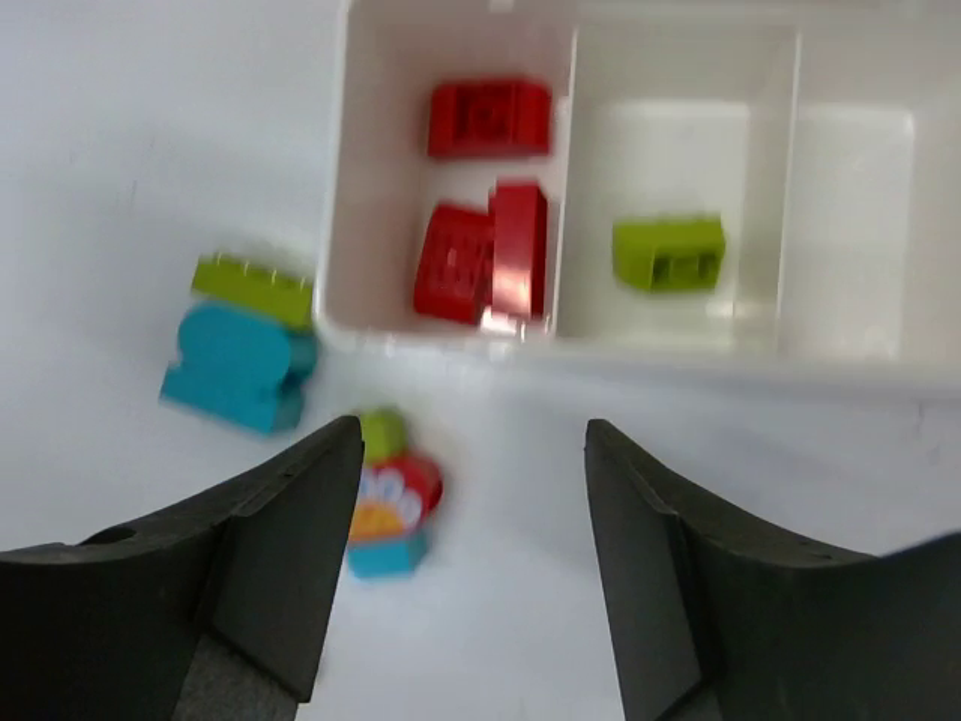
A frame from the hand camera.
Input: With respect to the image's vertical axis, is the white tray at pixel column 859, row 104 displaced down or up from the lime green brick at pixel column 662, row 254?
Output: Up.
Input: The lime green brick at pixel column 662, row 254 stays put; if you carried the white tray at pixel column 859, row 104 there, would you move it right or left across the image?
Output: Left.
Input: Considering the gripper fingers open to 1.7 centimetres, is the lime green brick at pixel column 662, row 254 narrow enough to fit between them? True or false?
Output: False.
